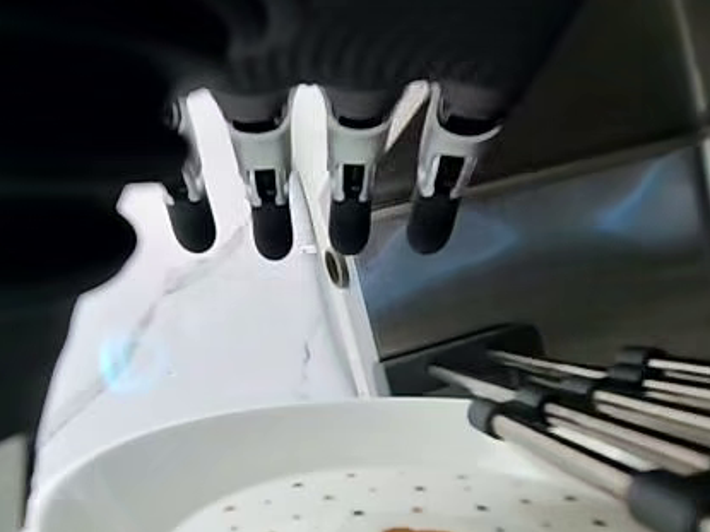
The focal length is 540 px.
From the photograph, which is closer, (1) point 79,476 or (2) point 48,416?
(1) point 79,476

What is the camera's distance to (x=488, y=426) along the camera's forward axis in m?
0.164

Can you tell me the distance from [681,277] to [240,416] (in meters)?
0.303

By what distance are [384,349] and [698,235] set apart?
20.6 centimetres

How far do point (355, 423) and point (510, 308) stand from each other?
0.566 ft

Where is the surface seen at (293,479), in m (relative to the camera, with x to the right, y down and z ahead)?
(-0.020, 0.070, 0.169)

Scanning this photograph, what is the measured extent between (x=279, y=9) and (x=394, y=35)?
1.9 centimetres

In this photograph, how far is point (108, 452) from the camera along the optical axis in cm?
14.4

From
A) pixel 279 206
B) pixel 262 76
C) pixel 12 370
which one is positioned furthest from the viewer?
pixel 279 206

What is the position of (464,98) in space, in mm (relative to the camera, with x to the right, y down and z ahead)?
(19, -30, 107)

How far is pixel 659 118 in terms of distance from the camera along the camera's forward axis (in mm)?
341

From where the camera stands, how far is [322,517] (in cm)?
14.7

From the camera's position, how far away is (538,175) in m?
0.341

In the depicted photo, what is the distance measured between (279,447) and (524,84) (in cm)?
13.0

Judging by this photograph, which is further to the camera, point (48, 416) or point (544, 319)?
point (48, 416)

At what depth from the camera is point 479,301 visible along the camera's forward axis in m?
0.331

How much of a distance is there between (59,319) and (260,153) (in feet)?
0.326

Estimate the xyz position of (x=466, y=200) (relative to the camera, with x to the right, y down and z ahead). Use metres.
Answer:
(0.063, -0.036, 0.332)

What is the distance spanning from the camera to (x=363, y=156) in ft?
0.519

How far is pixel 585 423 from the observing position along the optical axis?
0.473 feet

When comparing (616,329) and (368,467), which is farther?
(616,329)

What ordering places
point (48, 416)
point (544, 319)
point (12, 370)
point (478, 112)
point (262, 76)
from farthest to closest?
point (48, 416) → point (544, 319) → point (478, 112) → point (262, 76) → point (12, 370)

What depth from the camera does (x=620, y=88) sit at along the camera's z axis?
318 mm
